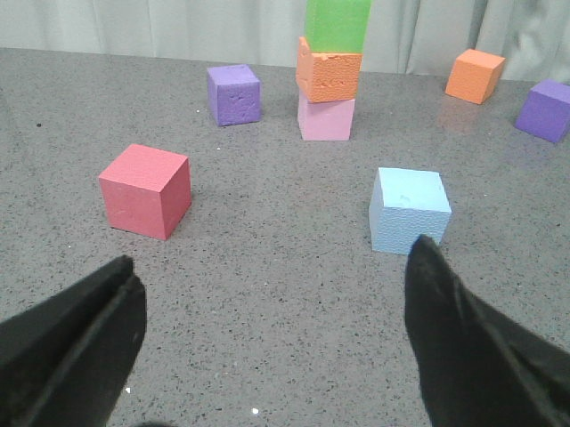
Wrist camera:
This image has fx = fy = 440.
(1) If I'm looking through this camera, how far away is the point at x=272, y=240? Measure in centimetres.
Solution: 42.9 centimeters
(2) Where along the depth axis is the point at x=21, y=189, counting from the camera? Measure in centimetres.
Solution: 46.7 centimeters
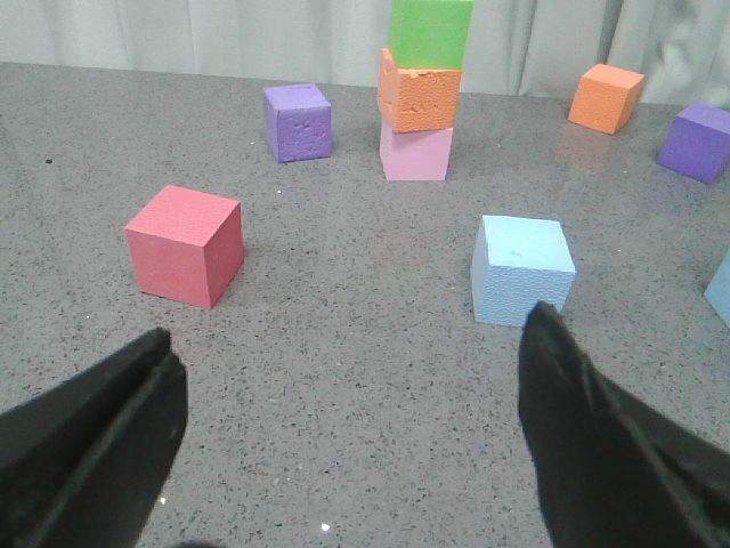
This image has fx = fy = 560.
(3) If I'm looking through this camera, how far away is the point at x=561, y=142? Measure in centimetres.
Solution: 67.1 centimeters
(4) Where along the depth axis is the point at x=76, y=38, counting from the camera? Measure in centimetres.
Solution: 73.9 centimeters
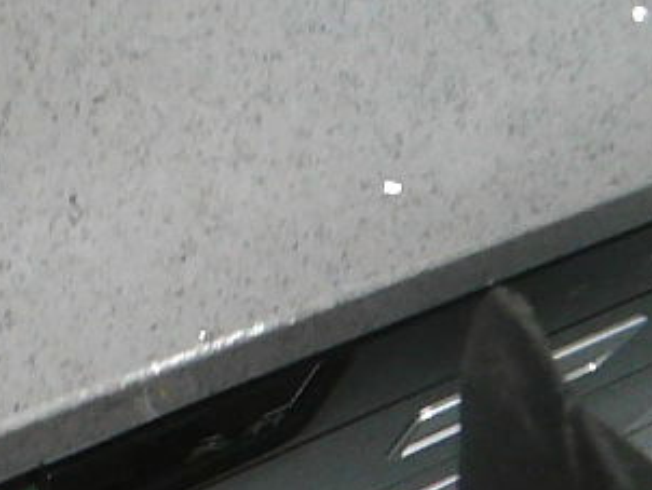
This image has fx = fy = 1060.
(5) If I'm looking through this camera, how far away is the point at x=70, y=186? Measure in centimetres.
Solution: 32.9 centimeters
(6) Where along the depth axis is the point at x=460, y=11, counting from the camera? Measure in centimetres.
Solution: 40.2 centimeters
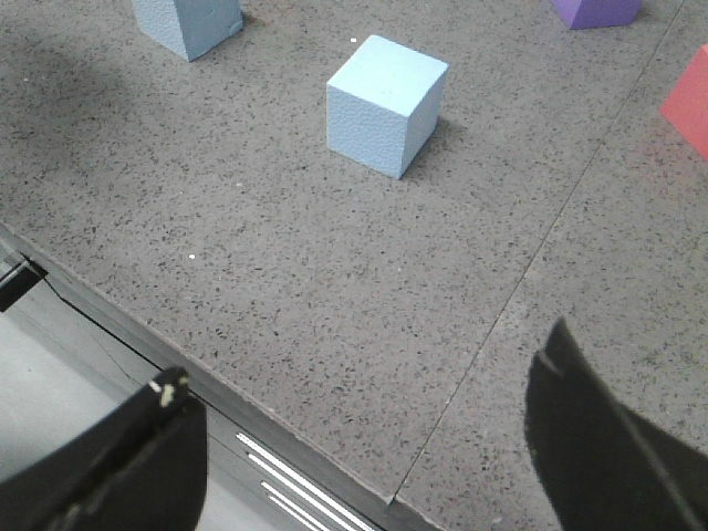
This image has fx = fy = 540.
(7) If I'm looking through this camera, how far away is the point at x=389, y=417? Measure in centimetres.
Solution: 29.1 centimeters
(8) Where along the depth axis is the point at x=365, y=268, counting from the camera? Measure in centimetres.
Solution: 34.2 centimeters
